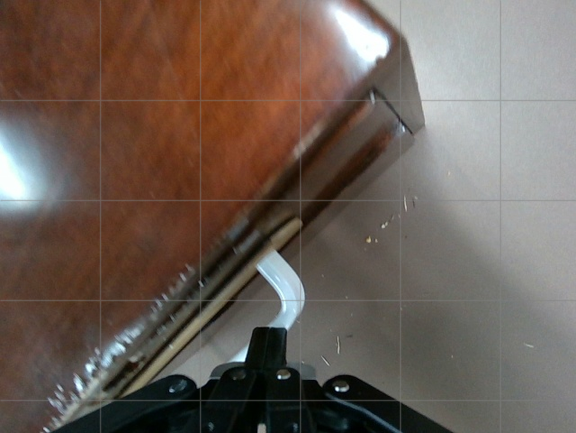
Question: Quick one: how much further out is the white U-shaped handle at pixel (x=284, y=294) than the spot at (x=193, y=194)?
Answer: 0.057 m

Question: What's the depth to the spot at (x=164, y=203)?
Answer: 0.104 m

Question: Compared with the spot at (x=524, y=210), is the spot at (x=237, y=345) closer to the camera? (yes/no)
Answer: no

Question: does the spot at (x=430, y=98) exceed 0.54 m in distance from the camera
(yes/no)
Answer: no

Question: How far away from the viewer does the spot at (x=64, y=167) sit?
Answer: 0.117 m

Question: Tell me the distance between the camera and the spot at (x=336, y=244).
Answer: 0.304 m

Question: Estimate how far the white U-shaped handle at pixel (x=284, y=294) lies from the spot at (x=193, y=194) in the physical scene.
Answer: 0.074 m

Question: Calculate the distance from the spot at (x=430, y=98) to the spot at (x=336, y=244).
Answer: 0.137 m

